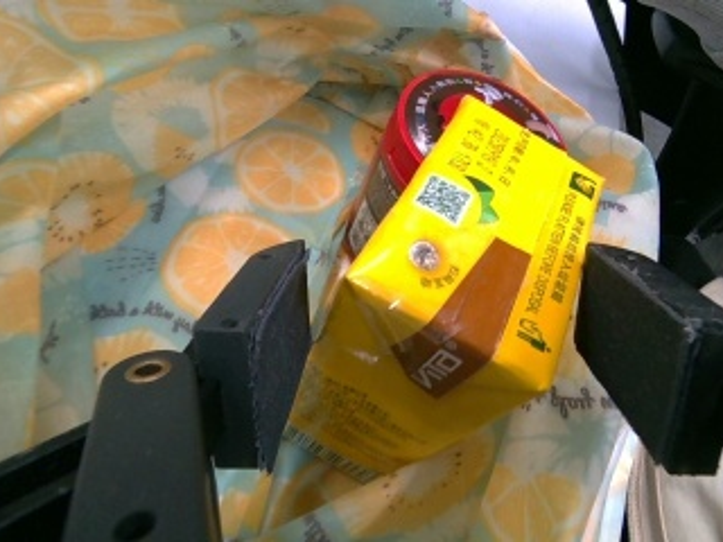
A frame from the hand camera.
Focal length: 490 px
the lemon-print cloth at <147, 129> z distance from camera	17cm
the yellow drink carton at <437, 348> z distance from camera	9cm
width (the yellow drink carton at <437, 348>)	4cm
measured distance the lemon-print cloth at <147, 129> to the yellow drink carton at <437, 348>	14cm
